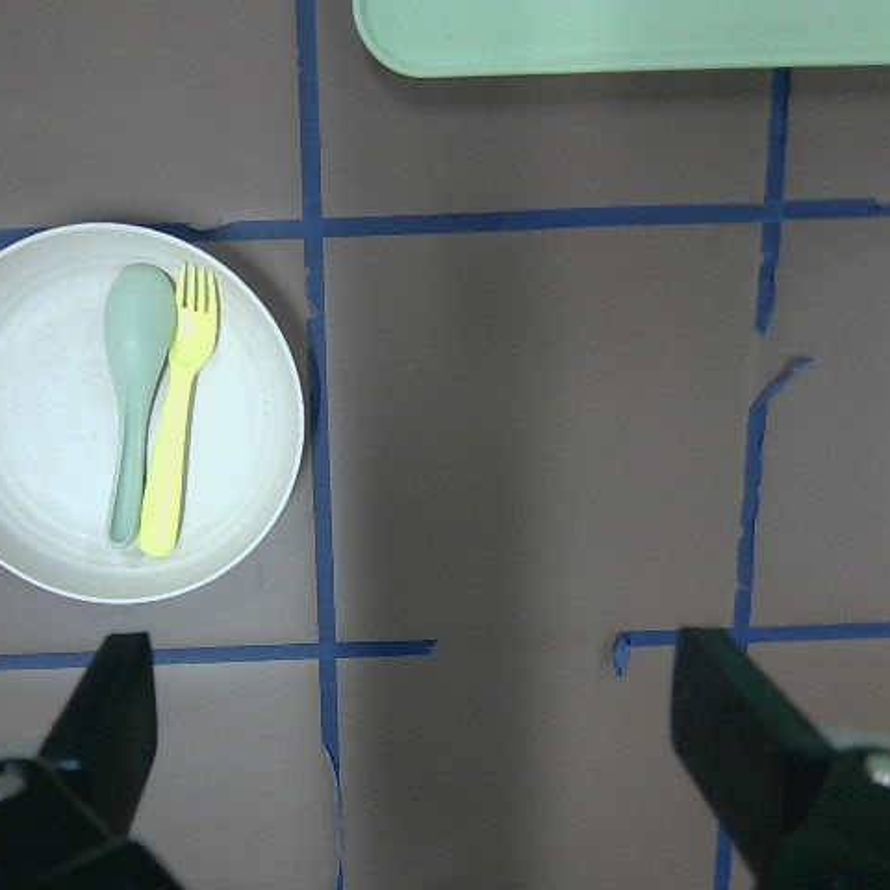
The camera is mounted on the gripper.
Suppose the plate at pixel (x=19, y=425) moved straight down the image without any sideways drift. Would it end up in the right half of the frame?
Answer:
No.
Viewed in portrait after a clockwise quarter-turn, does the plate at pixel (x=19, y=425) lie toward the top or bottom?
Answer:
Top.
